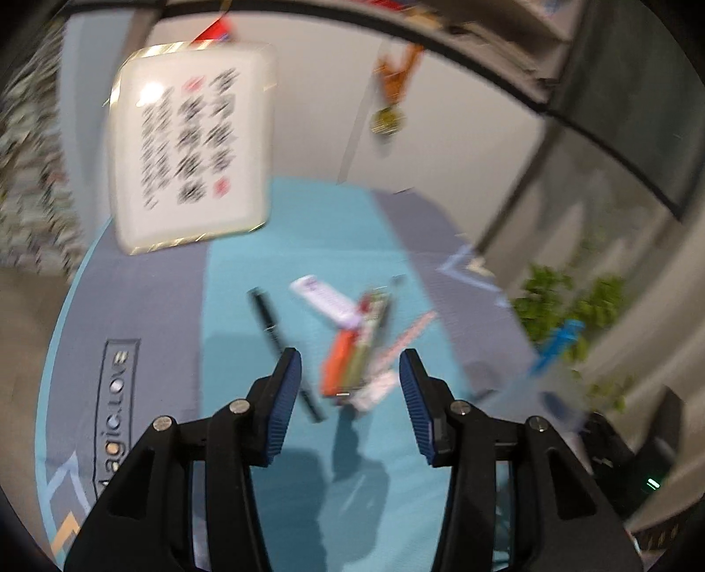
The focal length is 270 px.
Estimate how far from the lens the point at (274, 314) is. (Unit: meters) About 0.245 m.
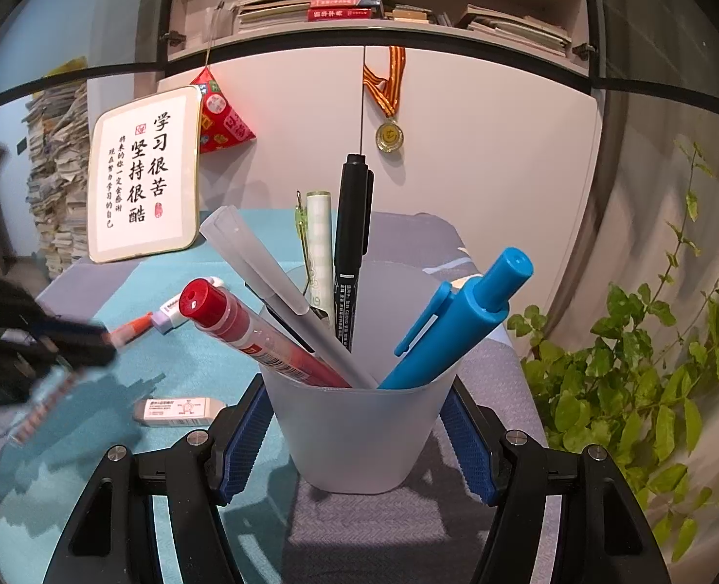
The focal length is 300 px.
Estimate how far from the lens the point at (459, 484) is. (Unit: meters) About 0.128 m.
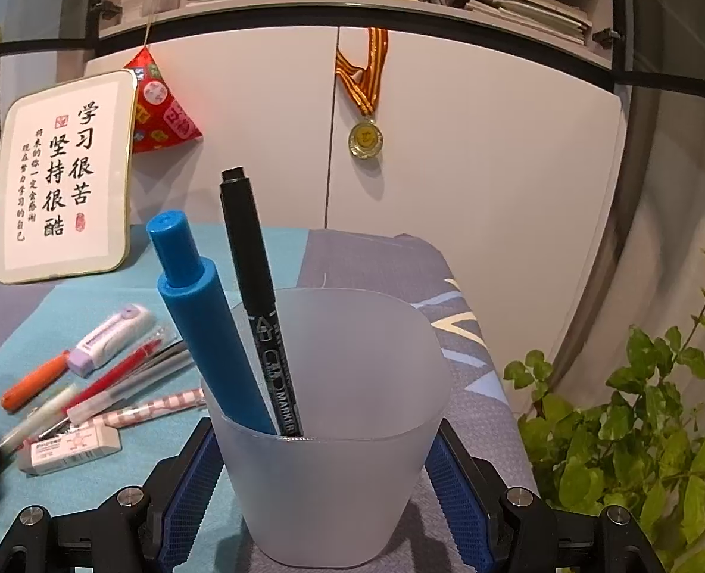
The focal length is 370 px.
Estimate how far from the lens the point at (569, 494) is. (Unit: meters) About 0.256 m.
